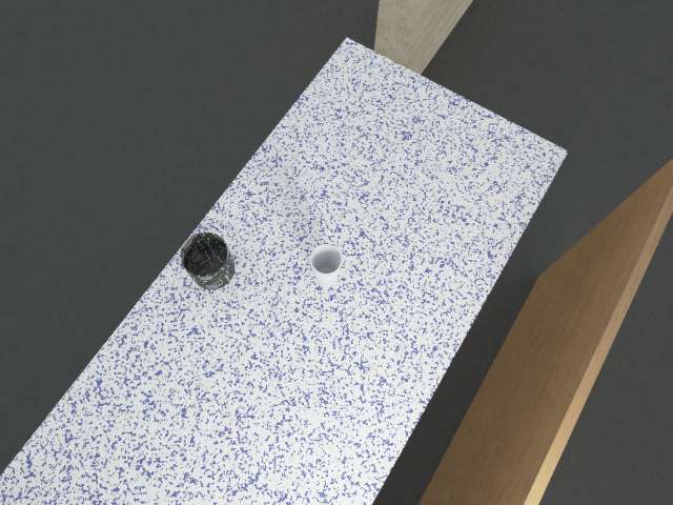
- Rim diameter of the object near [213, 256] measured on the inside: 0.094 m
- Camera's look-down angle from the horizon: 69°
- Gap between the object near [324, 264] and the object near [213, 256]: 0.171 m
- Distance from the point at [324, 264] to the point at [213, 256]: 0.249 m
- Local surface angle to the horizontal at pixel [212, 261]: 0°
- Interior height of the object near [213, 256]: 0.087 m
